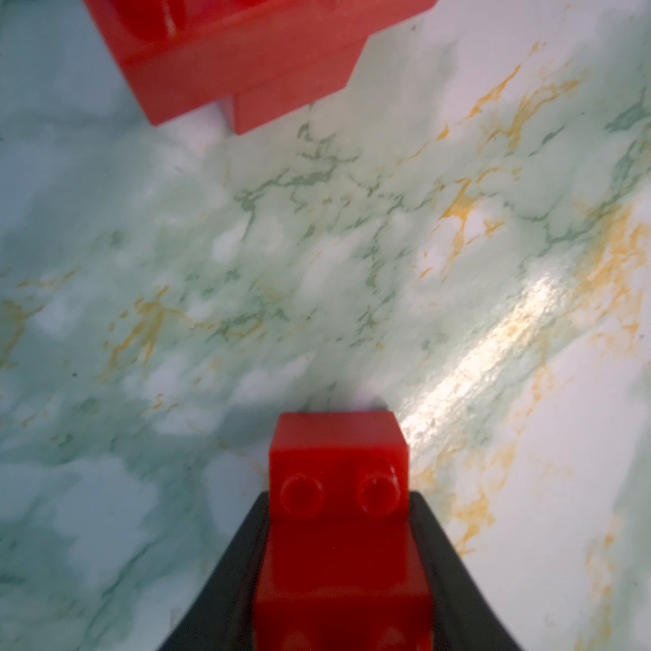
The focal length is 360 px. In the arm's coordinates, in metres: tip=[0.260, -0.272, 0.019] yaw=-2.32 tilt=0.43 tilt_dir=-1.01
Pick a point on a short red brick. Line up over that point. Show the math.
Short red brick: at (337, 451)
Going straight down, the gripper lands at: (332, 512)
Gap right in the image ≈ 0.000 m
Gap up in the image ≈ 0.021 m
Image right, in the arm's axes = (cos(yaw), sin(yaw)) = (cos(-2.32), sin(-2.32)) = (-0.681, -0.732)
Image up, in the arm's axes = (-sin(yaw), cos(yaw)) = (0.732, -0.681)
Move = gap right · image right + gap up · image up = 0.000 · (-0.681, -0.732) + 0.021 · (0.732, -0.681) = (0.015, -0.014) m
Goal = tip + move = (0.260, -0.272) + (0.015, -0.014) = (0.275, -0.286) m
Distance to move = √(0.015² + (-0.014)²) = 0.021 m
Already lined up (within 0.02 m)? 0.021 ≥ 0.02, so no
